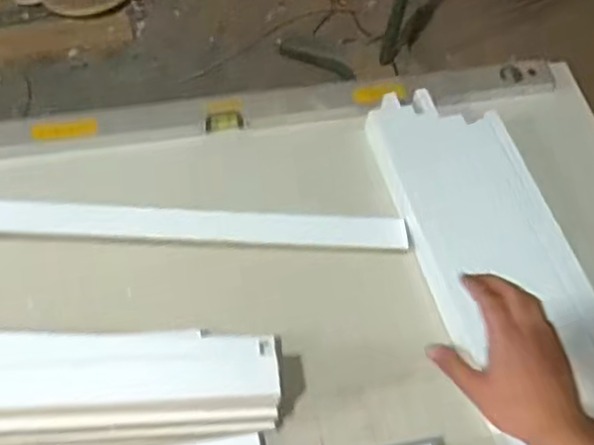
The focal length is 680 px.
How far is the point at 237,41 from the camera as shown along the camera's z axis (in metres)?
2.189

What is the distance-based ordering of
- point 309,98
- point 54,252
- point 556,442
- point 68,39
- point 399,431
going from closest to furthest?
point 556,442, point 399,431, point 54,252, point 309,98, point 68,39

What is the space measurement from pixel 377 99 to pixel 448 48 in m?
1.215

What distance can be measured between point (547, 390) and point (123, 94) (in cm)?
161.3

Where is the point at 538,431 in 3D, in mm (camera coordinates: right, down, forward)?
(208, 181, 610)

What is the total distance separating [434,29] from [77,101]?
1103mm

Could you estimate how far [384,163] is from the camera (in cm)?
96.4

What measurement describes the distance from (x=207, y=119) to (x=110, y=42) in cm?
128.5

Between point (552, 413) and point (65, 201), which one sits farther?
point (65, 201)

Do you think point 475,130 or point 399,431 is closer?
point 399,431

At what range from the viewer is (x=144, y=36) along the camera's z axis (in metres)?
2.134

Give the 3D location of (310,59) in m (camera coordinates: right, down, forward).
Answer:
(0.040, -0.503, 2.120)

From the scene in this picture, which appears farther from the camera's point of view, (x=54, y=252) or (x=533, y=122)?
(x=533, y=122)

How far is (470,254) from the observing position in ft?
2.951

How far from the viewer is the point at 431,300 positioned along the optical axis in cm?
88.2

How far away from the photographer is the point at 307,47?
2.123 metres

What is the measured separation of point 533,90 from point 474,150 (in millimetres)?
184

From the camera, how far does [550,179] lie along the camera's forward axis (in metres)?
1.050

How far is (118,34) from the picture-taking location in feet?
6.939

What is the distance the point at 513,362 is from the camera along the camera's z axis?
0.650 metres

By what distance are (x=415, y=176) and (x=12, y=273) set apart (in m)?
0.557

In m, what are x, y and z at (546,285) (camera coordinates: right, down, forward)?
(0.299, 0.076, 0.854)

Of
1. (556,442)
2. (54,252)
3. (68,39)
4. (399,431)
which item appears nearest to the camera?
(556,442)
